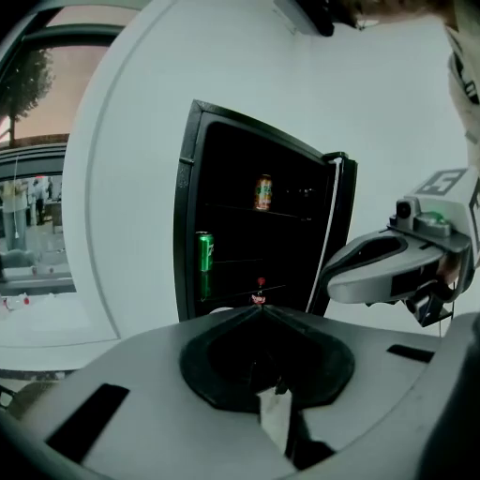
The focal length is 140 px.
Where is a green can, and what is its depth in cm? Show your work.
Location: (204, 239)
Endpoints: (205, 231), (207, 271)
Apparent size = √((207 - 205)² + (271 - 231)²) = 40 px
True size ≈ 12.0 cm
Depth = focal length × true size / apparent size = 140 × 12.0 / 40 = 42.0 cm
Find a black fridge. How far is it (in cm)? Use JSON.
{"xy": [284, 244], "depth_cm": 47.9}
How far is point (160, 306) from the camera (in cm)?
50.5
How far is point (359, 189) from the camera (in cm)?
58.1
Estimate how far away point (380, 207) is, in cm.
52.5
